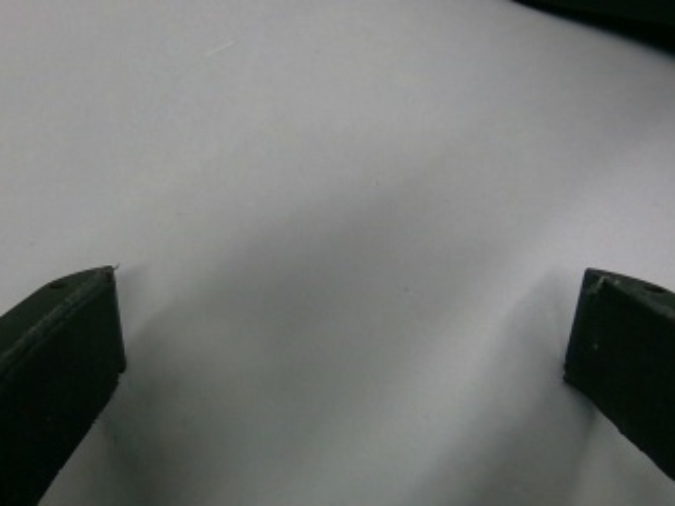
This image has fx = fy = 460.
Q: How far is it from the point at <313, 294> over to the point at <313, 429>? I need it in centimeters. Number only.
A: 3.1
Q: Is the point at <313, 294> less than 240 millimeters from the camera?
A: Yes.
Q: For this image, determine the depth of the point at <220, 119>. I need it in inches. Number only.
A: 5.2
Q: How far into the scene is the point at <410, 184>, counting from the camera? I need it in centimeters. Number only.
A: 12.6
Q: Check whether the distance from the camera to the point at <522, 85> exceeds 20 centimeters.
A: No.
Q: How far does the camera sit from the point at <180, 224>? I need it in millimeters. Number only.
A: 118
